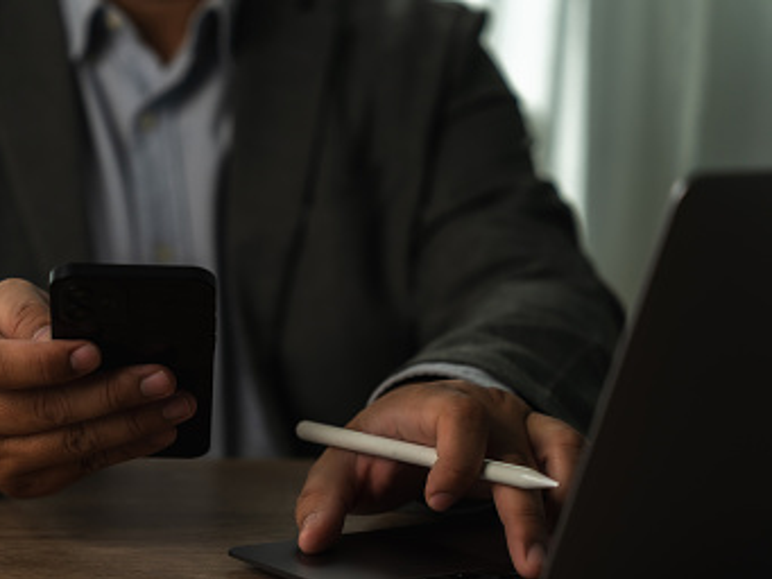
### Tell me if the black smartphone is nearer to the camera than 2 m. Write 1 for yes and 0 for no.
1

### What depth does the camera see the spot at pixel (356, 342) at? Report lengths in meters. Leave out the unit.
1.34

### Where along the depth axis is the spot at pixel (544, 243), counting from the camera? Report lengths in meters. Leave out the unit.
1.28

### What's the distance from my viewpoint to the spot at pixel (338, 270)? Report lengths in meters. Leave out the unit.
1.34

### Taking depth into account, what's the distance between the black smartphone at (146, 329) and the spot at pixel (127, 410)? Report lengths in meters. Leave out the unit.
0.05

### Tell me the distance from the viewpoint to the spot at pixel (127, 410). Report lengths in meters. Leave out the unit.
0.80

